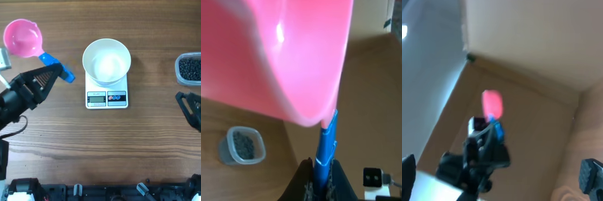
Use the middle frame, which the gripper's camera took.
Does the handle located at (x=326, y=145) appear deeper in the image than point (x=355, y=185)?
No.

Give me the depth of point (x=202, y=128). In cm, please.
Approx. 58.6 centimeters.

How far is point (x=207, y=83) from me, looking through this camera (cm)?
Approx. 5.3 centimeters.

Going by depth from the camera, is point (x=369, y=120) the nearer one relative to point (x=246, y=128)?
No.

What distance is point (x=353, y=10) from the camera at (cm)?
Approx. 73.5 centimeters.

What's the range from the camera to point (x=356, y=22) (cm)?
Approx. 80.1 centimeters.

